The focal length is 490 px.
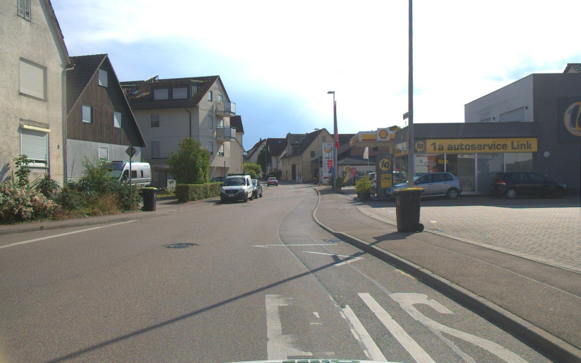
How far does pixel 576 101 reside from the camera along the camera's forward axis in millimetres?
29055

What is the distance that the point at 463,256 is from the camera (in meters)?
8.37

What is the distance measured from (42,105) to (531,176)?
2482cm

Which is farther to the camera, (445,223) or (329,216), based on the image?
(329,216)

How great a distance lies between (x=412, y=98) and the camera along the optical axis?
13.0 meters

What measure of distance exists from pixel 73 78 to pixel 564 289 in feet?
117

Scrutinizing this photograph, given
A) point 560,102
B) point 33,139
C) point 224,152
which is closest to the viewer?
point 33,139

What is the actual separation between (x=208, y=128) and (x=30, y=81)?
33.2 m

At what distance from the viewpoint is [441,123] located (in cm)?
2940

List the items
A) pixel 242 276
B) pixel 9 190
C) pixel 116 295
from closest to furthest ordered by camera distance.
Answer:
pixel 116 295
pixel 242 276
pixel 9 190

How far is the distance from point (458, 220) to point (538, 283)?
27.1 ft

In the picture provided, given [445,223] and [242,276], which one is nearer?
[242,276]

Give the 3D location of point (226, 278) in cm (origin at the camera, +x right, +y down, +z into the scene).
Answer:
(-104, 144, 740)

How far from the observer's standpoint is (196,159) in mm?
35913

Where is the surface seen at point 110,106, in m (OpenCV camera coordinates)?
(-14.14, -5.26, 37.36)

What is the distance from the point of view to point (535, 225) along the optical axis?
1222cm

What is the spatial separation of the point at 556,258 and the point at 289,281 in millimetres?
4437

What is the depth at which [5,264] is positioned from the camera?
860cm

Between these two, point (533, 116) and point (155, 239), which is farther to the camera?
point (533, 116)

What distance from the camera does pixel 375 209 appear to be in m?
20.6

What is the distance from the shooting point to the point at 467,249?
9188 millimetres

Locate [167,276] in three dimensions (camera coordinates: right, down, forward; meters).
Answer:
(-1.97, 1.45, 7.55)

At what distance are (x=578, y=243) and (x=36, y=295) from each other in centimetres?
929
